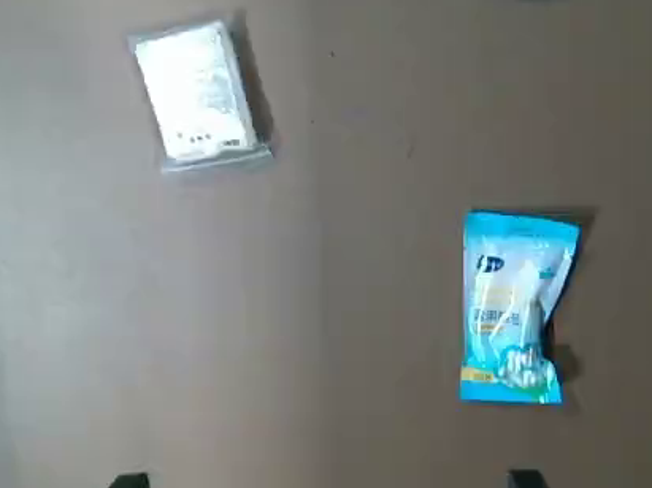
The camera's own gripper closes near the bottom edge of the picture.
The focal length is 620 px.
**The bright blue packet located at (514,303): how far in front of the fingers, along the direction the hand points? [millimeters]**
Estimated 374 mm.

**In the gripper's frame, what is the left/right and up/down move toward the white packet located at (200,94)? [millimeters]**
Move 124 mm to the left and 148 mm up.

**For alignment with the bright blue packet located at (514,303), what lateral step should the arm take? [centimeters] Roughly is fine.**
That's 13 cm to the right.

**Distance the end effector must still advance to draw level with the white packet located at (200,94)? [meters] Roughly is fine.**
Around 0.34 m forward.

